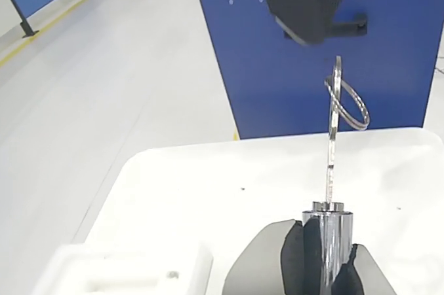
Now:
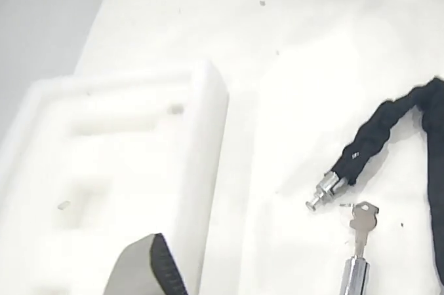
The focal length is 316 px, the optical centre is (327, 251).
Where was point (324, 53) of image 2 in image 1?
hidden
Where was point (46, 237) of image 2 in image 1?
out of view
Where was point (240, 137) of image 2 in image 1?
[219, 292]
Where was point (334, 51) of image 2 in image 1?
hidden
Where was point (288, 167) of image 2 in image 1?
out of view
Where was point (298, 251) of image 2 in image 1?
out of view
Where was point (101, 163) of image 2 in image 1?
out of view
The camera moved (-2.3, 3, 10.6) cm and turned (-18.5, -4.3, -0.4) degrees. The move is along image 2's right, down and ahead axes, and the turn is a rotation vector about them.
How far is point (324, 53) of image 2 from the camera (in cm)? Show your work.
In image 1: hidden, so can't triangulate
Depth by eye ≈ 32.8 cm
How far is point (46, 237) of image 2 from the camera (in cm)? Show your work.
In image 1: out of view, so can't triangulate
Depth by eye ≈ 25.2 cm
